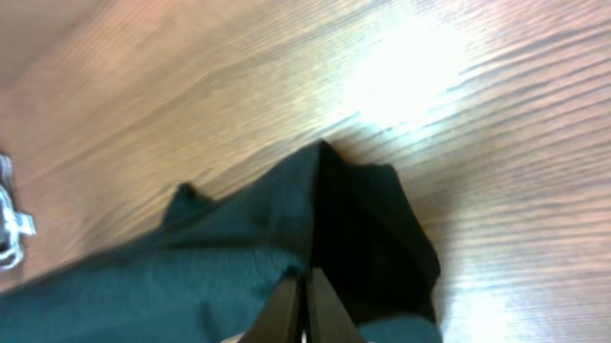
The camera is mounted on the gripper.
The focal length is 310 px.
* **farther target (the spot at (90, 82), the spot at (198, 40)):** The spot at (90, 82)
* **the spot at (366, 136) range from camera:** 0.30 m
* **depth to the spot at (474, 59):** 0.26 m
* **depth of the spot at (77, 254):** 0.51 m
* **d(the spot at (205, 120), the spot at (459, 57)):** 0.27 m
* **the spot at (459, 57) distance from lens:** 0.26 m
* **the spot at (205, 120) camera distance:** 0.37 m
